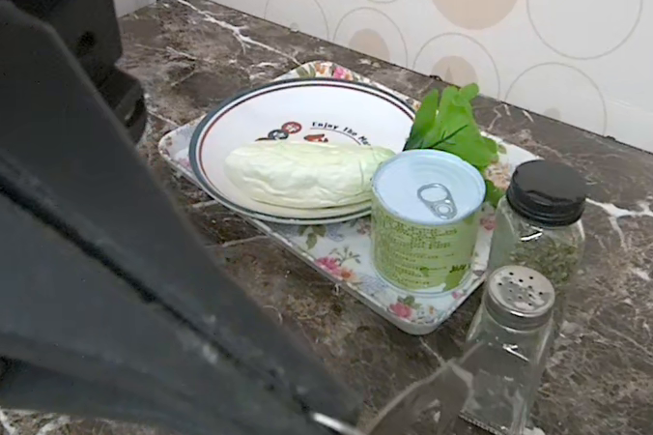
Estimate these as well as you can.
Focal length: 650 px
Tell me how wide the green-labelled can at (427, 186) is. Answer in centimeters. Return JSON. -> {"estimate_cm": 7}
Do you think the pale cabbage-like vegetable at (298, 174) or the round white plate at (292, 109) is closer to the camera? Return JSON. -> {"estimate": "pale cabbage-like vegetable"}
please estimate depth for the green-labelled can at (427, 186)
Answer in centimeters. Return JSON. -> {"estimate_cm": 43}
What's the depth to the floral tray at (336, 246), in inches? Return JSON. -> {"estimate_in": 19}
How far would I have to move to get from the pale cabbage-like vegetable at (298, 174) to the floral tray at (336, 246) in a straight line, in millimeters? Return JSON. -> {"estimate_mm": 57}
